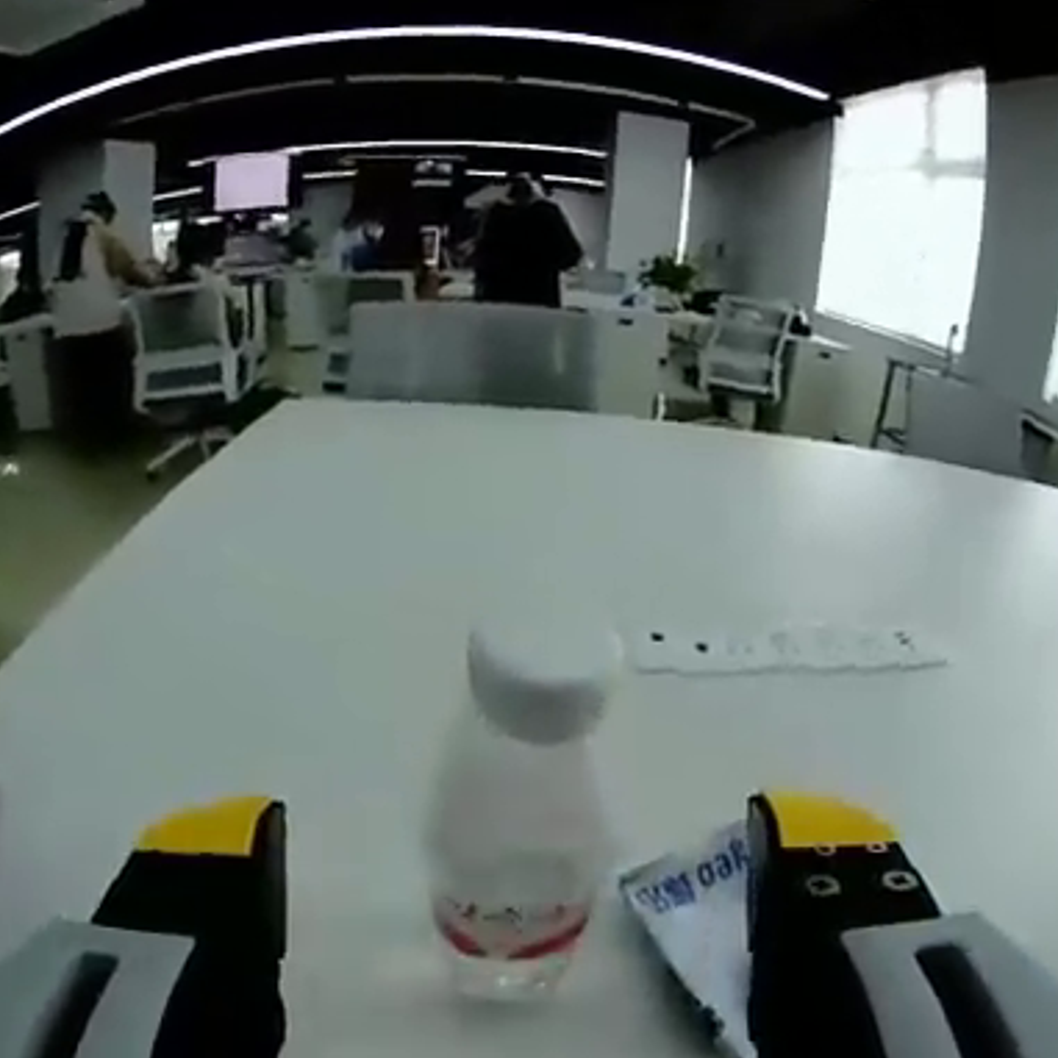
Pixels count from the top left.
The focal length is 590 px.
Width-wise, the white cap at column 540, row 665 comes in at 0.028 m.
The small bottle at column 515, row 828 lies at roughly 0.121 m from the camera.
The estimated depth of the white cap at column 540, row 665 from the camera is 0.110 m.
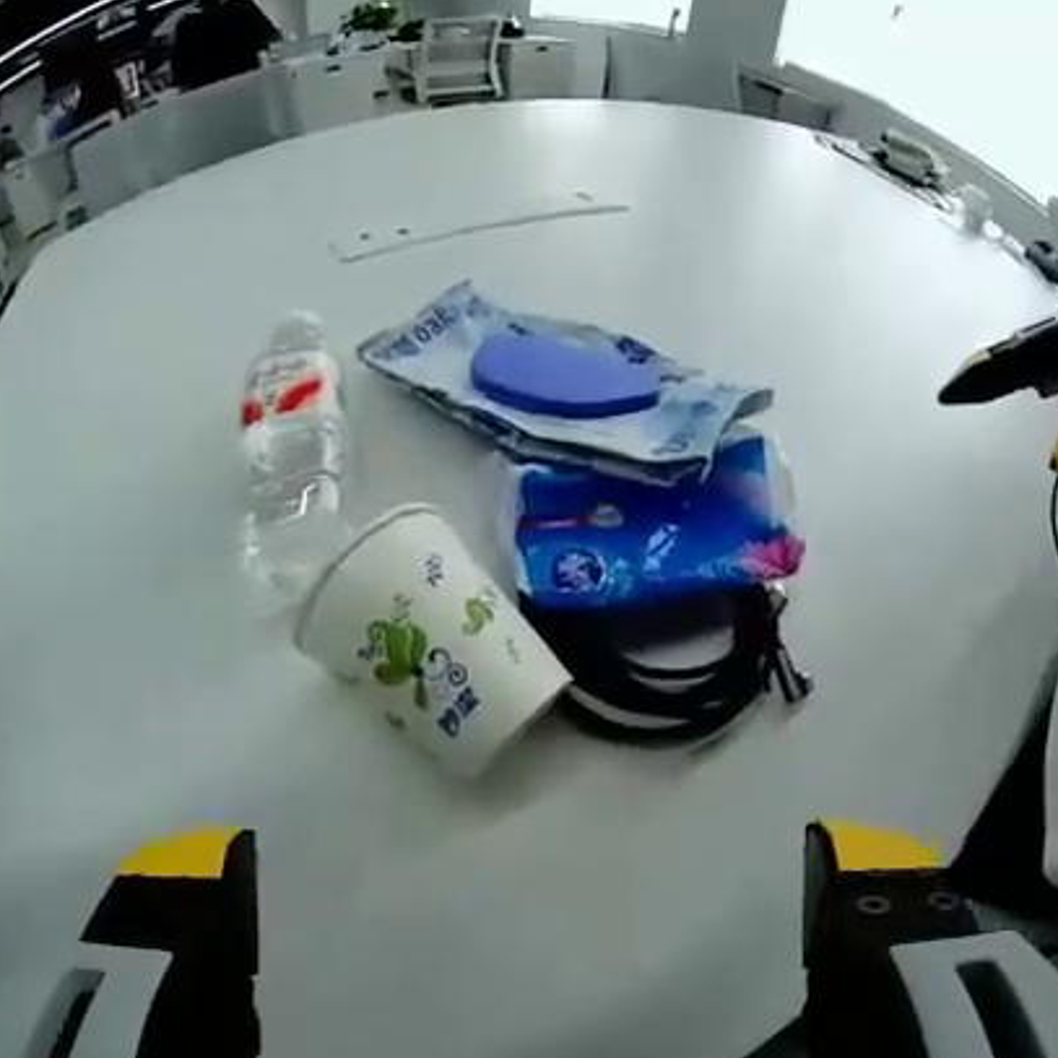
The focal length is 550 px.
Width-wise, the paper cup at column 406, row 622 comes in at 0.081 m.
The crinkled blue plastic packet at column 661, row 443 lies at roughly 0.222 m from the camera.
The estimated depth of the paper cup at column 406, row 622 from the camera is 0.171 m.
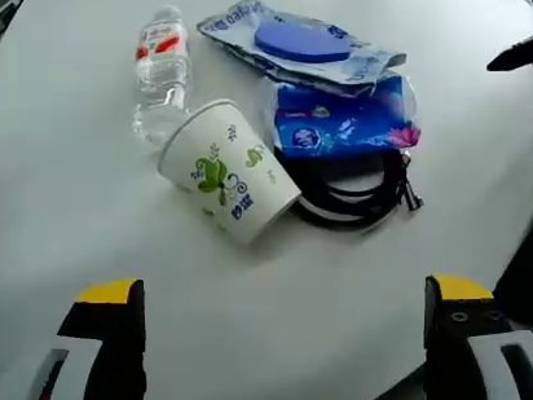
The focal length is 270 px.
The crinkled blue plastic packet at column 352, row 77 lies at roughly 0.211 m from the camera.
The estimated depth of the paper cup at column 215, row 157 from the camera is 0.163 m.
